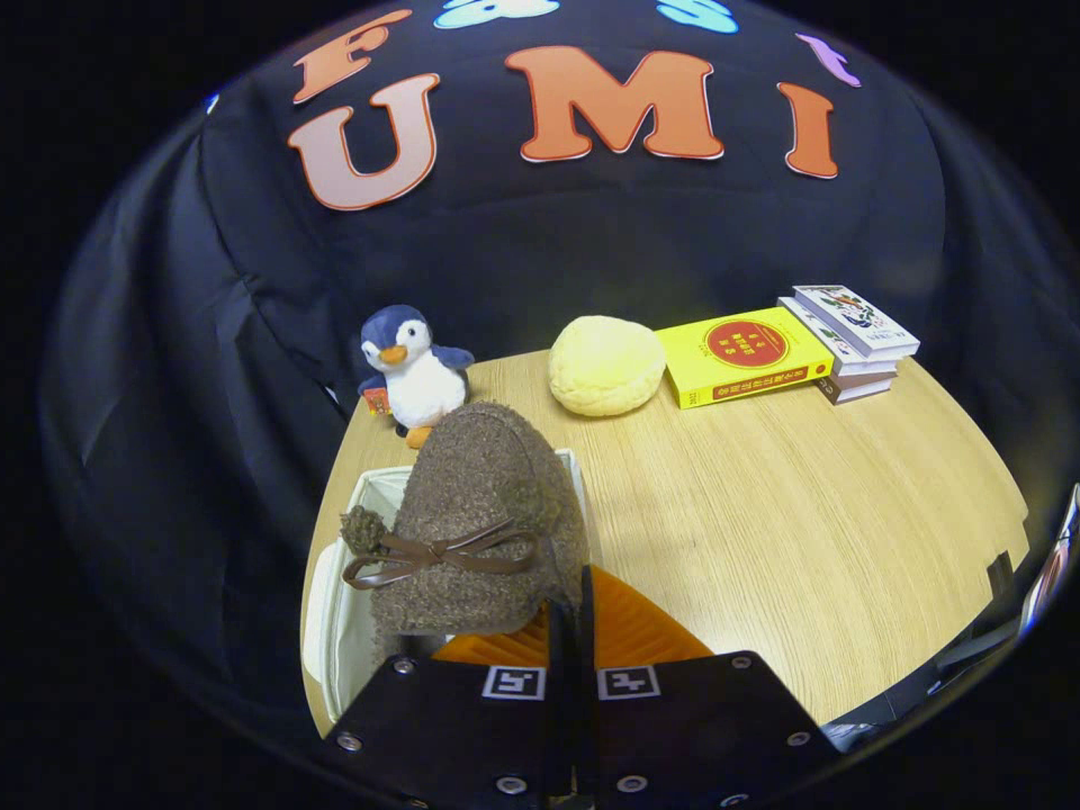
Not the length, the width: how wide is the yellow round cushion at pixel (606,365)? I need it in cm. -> 15.5 centimeters
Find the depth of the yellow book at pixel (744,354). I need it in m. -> 0.516 meters
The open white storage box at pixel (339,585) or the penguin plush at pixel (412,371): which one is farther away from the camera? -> The penguin plush
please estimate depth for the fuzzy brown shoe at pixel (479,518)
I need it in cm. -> 12.4 centimeters
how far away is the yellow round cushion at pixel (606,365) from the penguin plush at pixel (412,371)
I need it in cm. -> 26.4 centimeters
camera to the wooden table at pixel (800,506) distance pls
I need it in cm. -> 37.5 centimeters
